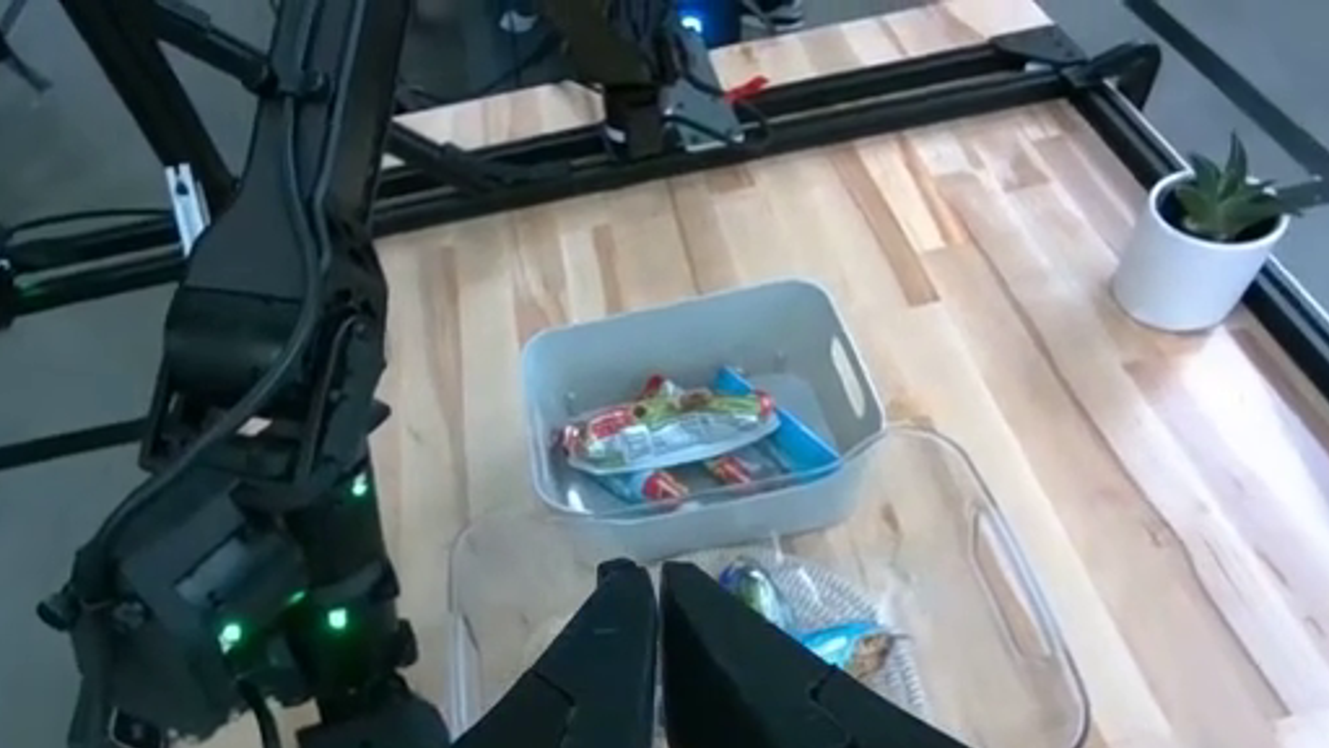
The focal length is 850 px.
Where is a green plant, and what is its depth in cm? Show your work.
Location: (1231, 203)
Edges: (1190, 158), (1247, 232)
Size in pixels = √((1247 − 1190)² + (232 − 158)²) = 93 px
Real size ≈ 5.9 cm
Depth = focal length × real size ÷ size in pixels = 850 × 5.9 ÷ 93 = 53.9 cm
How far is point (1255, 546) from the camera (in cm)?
46.5
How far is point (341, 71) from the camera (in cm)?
31.5
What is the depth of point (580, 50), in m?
0.624
